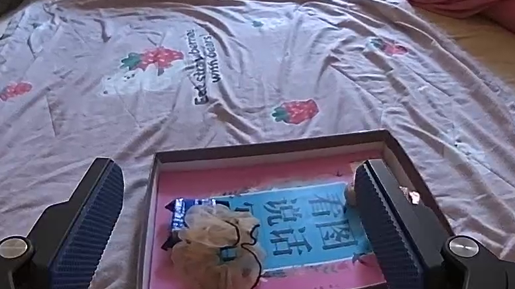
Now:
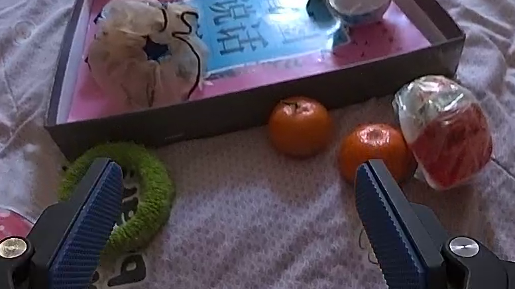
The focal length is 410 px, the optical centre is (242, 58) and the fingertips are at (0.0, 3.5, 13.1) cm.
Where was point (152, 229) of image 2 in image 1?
out of view
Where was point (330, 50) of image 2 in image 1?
[359, 258]
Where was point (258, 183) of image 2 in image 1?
out of view
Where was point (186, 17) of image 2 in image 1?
[253, 232]
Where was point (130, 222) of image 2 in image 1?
out of view
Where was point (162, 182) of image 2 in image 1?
out of view
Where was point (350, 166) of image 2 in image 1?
out of view
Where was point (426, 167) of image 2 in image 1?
out of view
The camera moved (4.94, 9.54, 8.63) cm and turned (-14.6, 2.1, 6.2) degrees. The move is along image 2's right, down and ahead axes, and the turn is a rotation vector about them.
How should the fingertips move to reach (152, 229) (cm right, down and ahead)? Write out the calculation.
Match in image 1: out of view, so can't triangulate
Estimated depth ≈ 20.6 cm
Right of the camera ≈ -4.9 cm
Down from the camera ≈ 9.3 cm
Offset = (right, down, depth) − fingertips = (-4.9, 9.3, 20.6) − (0.0, 3.5, 13.1) = (-4.9, 5.8, 7.5) cm
Between the fingers? no
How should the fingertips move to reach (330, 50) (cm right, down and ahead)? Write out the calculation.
Match in image 1: (359, 258)
Lens distortion: too large to triangulate
Estimated depth ≈ 31.8 cm
Right of the camera = (x − centre x) × depth ÷ focal length = (330 − 242) × 31.8 ÷ 410 = 6.8 cm
Down from the camera = (y − centre y) × depth ÷ focal length = (50 − 58) × 31.8 ÷ 410 = -0.6 cm
Offset = (right, down, depth) − fingertips = (6.8, -0.6, 31.8) − (0.0, 3.5, 13.1) = (6.8, -4.1, 18.7) cm
Between the fingers? no
